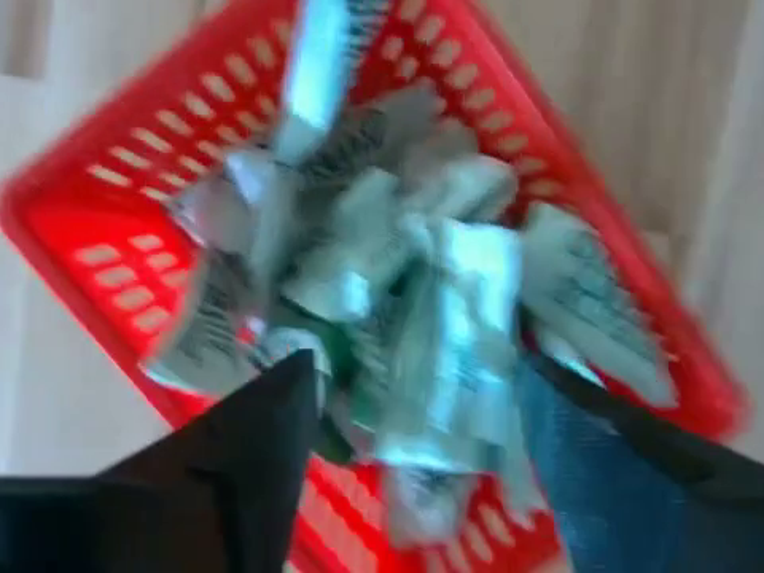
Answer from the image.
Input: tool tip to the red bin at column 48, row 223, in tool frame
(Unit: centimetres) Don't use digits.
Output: left nine centimetres, up three centimetres, forward two centimetres
